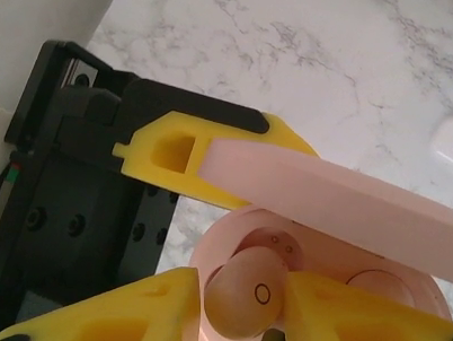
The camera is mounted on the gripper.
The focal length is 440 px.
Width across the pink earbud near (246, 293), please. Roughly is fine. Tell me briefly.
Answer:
2 centimetres, roughly.
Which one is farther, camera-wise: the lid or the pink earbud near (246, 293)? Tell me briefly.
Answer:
The pink earbud is deeper.
